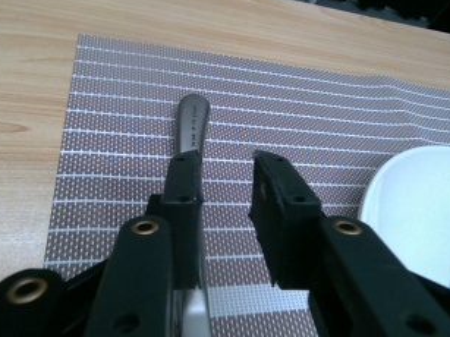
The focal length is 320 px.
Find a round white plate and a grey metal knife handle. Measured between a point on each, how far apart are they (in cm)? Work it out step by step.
Round white plate: at (433, 204), depth ≈ 18.0 cm
Grey metal knife handle: at (194, 107), depth ≈ 17.2 cm
Difference across the image ≈ 14.7 cm
Depth difference = 18.0 - 17.2 = 0.8 cm
Distance = sqrt(difference across the image^2 + depth difference^2) = sqrt(14.7^2 + 0.8^2) = 14.7 cm
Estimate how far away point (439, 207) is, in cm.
18.1
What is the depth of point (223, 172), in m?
0.163
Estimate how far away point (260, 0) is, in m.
0.280
